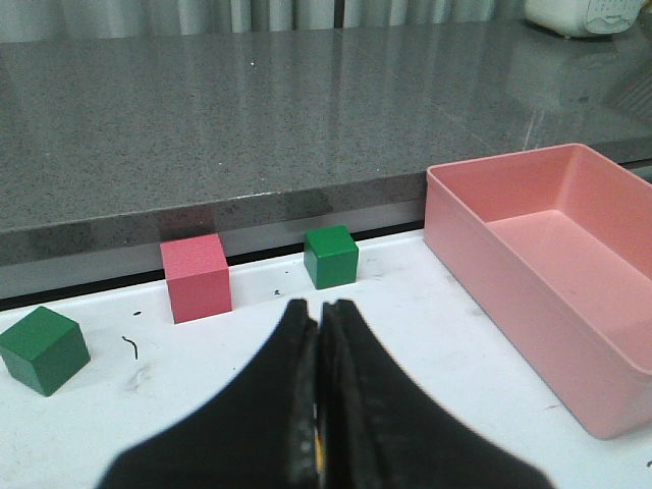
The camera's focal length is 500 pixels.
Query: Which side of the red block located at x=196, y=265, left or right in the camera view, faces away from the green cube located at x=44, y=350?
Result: Right
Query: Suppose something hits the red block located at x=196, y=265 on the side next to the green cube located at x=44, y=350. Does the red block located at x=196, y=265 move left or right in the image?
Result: Right
